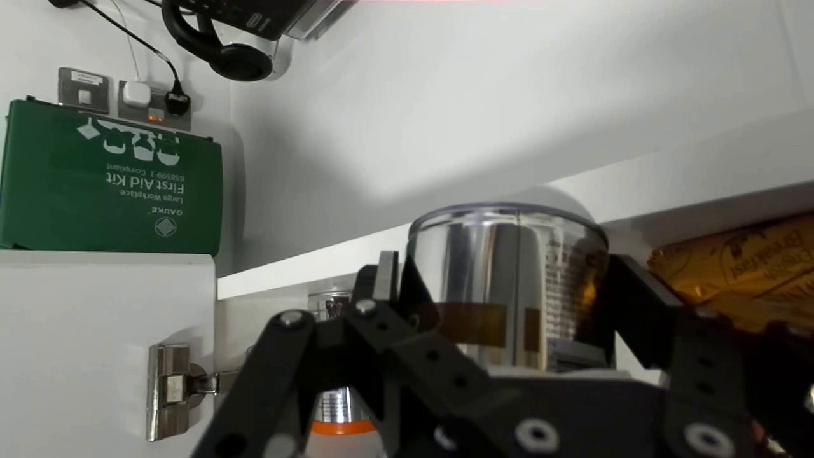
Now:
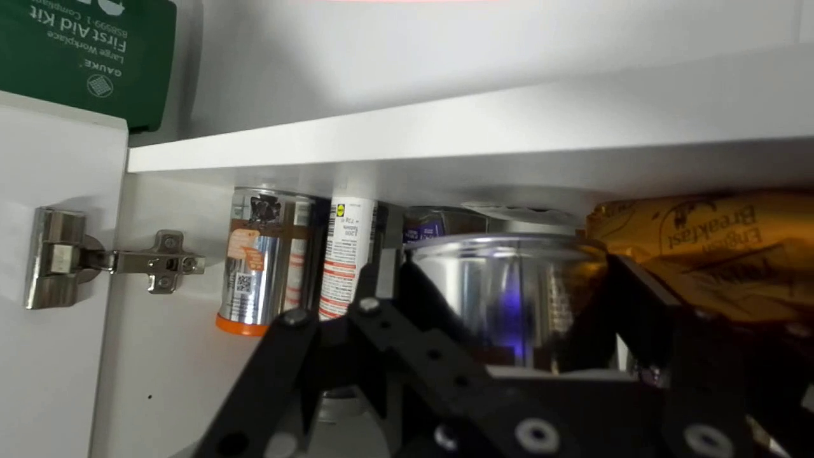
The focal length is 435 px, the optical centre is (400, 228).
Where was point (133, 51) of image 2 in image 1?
[190, 191]
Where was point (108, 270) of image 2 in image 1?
[212, 392]
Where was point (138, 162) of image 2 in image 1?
[225, 290]
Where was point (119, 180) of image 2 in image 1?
[212, 308]
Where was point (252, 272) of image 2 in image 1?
hidden
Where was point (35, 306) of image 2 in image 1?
[157, 438]
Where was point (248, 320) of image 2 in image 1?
[340, 419]
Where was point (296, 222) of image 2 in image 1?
hidden
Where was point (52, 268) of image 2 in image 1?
[167, 399]
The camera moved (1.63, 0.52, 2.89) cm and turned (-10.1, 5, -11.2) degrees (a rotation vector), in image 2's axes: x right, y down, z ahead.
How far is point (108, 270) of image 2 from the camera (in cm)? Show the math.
In image 1: (212, 392)
Lens distortion: small
Corrected for the turn = (212, 392) rotated by (10.1, -5, 11.2) degrees = (153, 272)
Shift in x = 153 − 108 = 45 px
Pixels from centre = 153 − 400 = -247 px
Depth = (focal length × move right − pixels from centre × move ahead) ÷ shift = (435 × 1.63 − (-247) × 2.89) ÷ 45 = (709.05 − (-713.83)) ÷ 45 = 1422.88 ÷ 45 = 31.6 cm
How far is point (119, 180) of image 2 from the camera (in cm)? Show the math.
In image 1: (212, 308)
Lens distortion: small
Corrected for the turn = (212, 308) rotated by (10.1, -5, 11.2) degrees = (162, 190)
Shift in x = 162 − 119 = 43 px
Pixels from centre = 162 − 400 = -238 px
Depth = (focal length × move right − pixels from centre × move ahead) ÷ shift = (435 × 1.63 − (-238) × 2.89) ÷ 43 = (709.05 − (-687.82)) ÷ 43 = 1396.87 ÷ 43 = 32.5 cm
